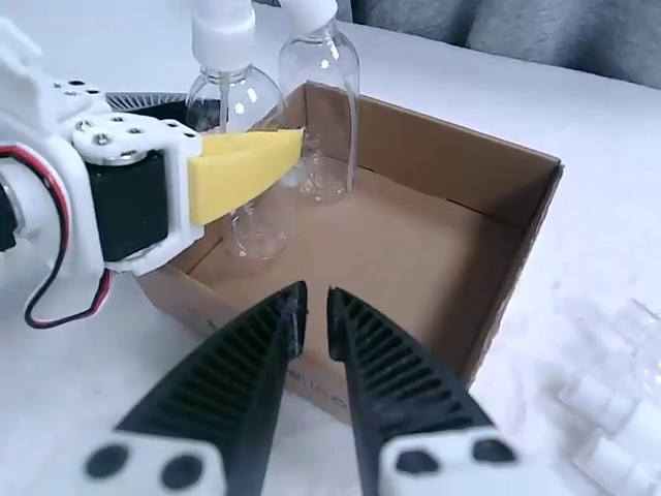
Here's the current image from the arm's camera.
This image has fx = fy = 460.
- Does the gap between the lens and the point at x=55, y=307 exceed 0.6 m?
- no
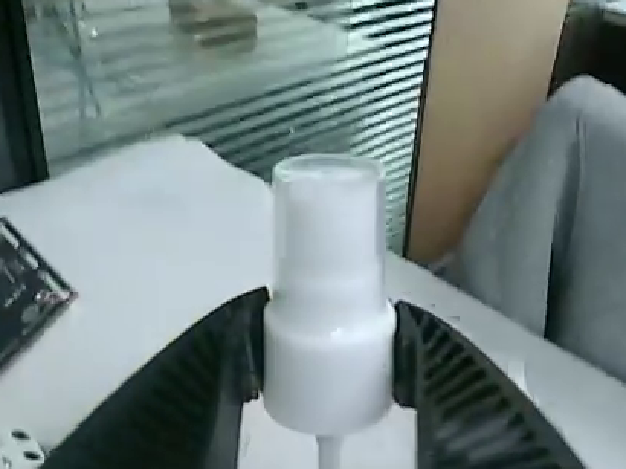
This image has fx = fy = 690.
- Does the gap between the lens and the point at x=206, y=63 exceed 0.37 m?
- yes
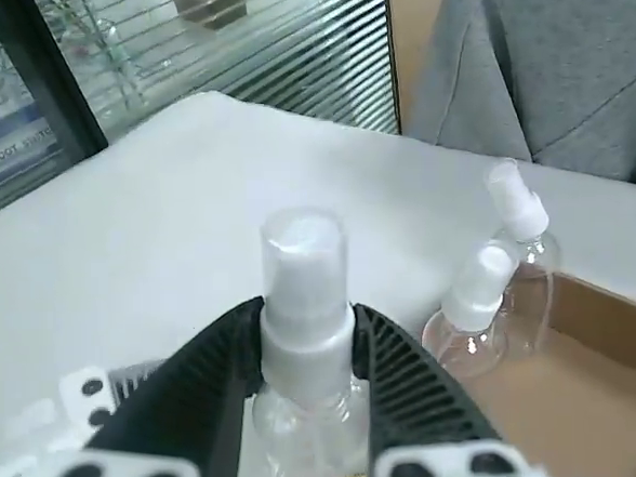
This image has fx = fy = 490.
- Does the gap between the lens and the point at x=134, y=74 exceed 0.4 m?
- yes
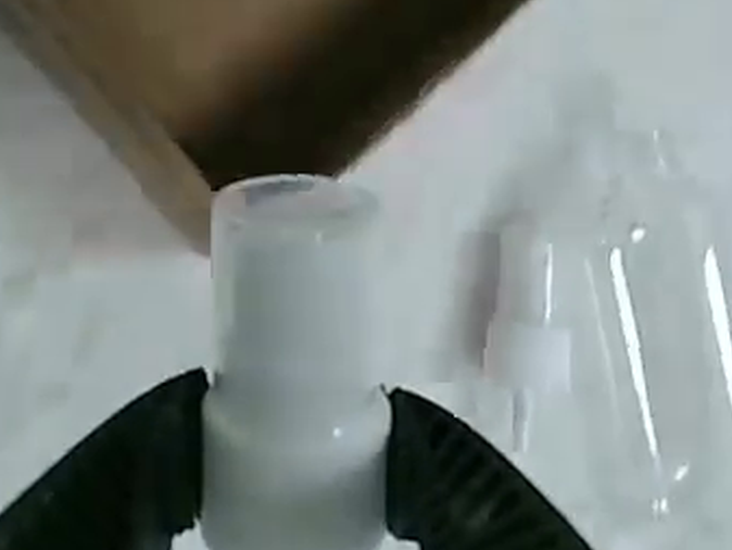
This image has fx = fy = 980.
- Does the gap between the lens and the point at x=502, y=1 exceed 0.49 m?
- no
